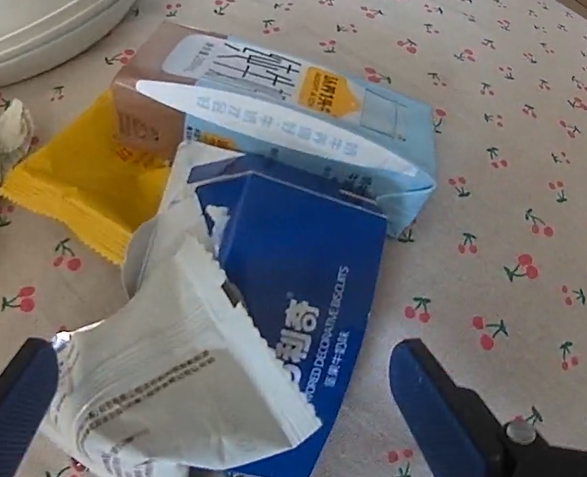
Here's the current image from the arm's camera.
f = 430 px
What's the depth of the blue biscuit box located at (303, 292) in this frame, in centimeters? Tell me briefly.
Close to 12.5 centimetres.
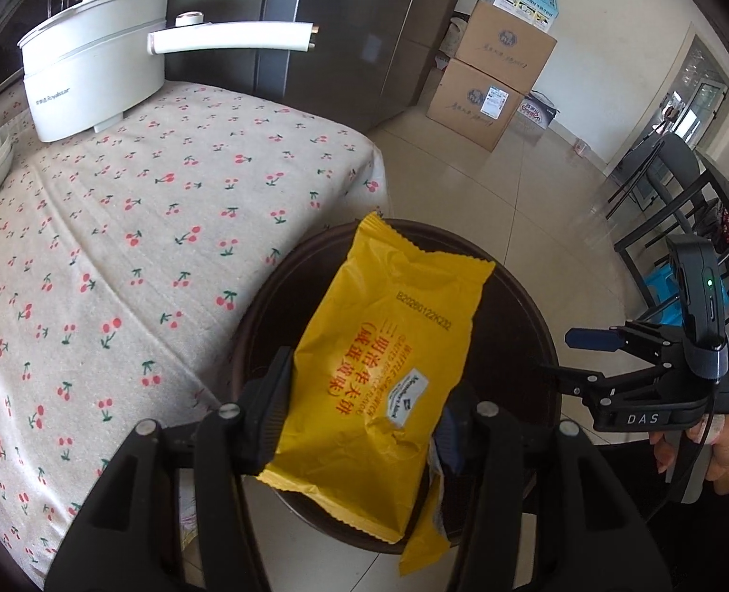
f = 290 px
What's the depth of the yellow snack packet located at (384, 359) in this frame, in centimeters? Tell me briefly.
Close to 9.3 centimetres.
